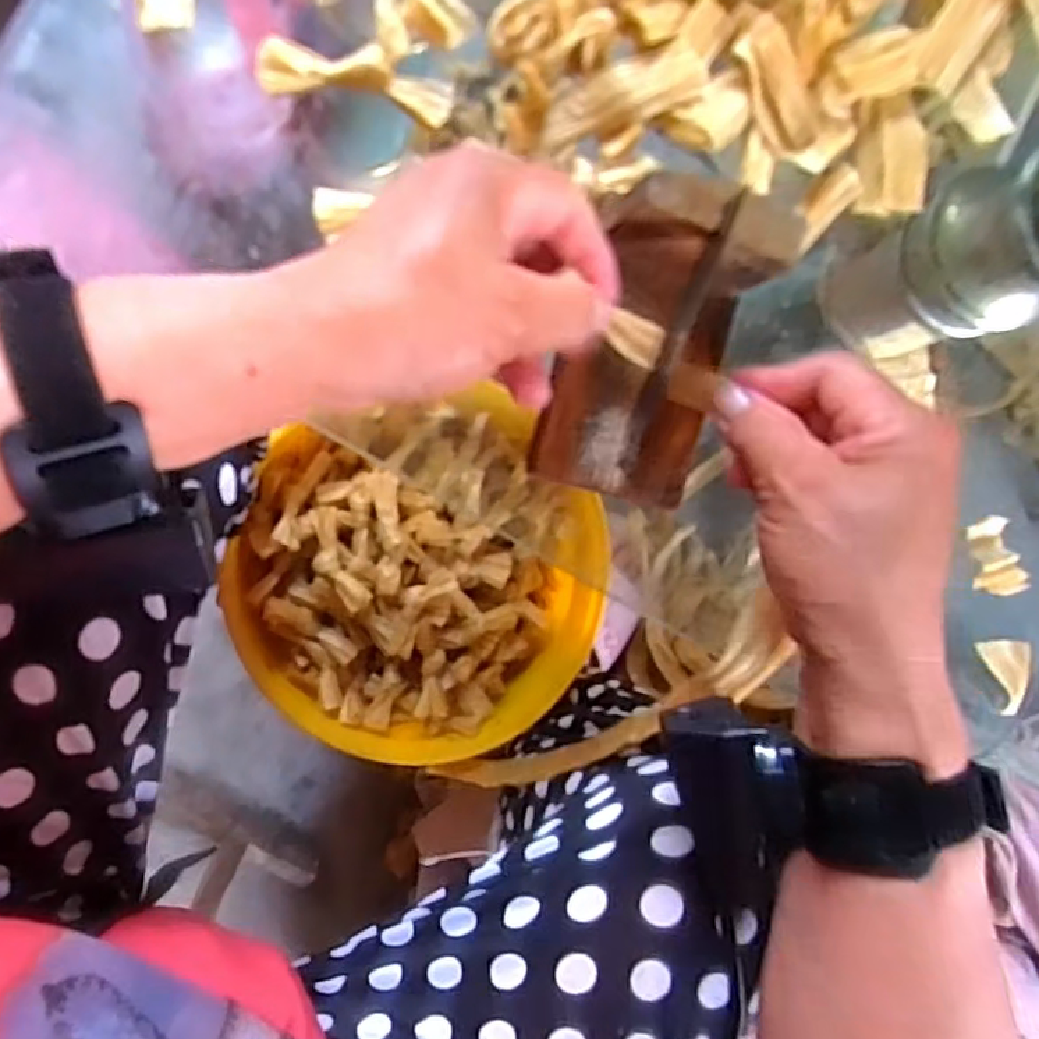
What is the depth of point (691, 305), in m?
0.292
